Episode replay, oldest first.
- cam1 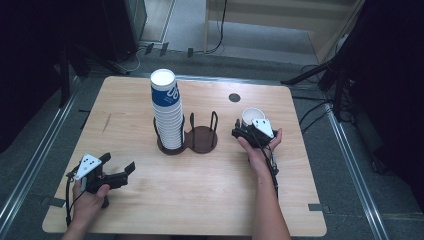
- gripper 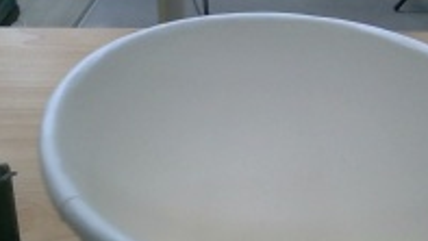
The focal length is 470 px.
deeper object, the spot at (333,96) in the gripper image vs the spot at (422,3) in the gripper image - The spot at (422,3) in the gripper image.
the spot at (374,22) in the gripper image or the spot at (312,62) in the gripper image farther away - The spot at (374,22) in the gripper image.
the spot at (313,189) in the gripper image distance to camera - 12 centimeters.
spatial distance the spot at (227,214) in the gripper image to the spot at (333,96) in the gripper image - 4 centimeters.
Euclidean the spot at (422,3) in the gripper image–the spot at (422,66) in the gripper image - 252 centimeters.
